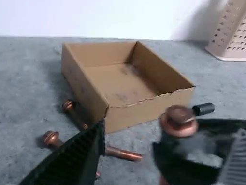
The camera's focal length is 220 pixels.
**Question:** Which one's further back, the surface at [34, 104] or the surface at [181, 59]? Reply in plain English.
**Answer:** The farther one is the surface at [181, 59].

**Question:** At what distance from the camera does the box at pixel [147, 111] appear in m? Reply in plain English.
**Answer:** Maybe 0.344 m.

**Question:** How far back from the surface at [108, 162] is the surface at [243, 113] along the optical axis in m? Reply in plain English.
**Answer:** Estimated 0.162 m.

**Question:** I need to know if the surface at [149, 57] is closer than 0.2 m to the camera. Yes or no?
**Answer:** no

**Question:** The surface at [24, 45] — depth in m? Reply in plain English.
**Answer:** Depth: 0.482 m.

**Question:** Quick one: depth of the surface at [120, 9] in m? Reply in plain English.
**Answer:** Depth: 0.567 m.

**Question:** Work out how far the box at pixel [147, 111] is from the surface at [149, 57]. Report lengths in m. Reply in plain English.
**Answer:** Somewhere around 0.165 m.

